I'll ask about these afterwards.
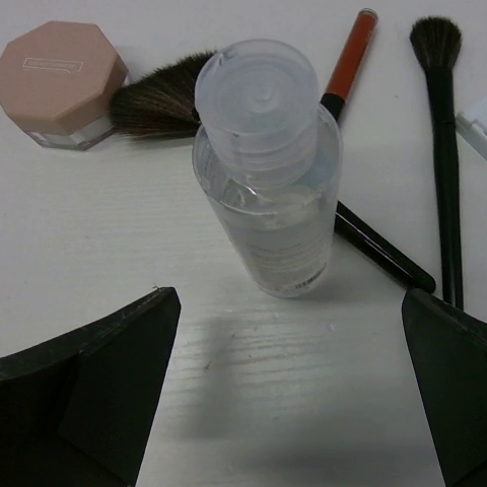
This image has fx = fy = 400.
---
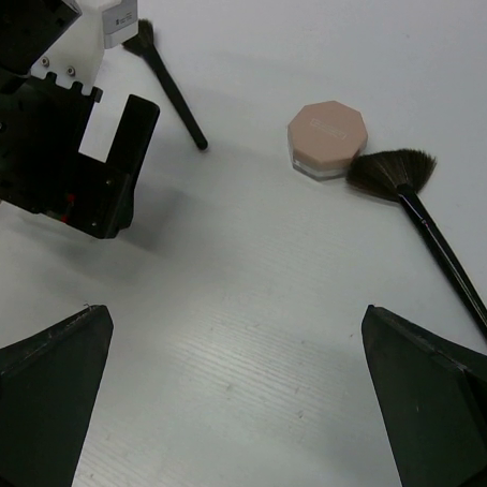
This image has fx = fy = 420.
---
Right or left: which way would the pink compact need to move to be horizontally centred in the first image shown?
right
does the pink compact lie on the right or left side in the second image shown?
right
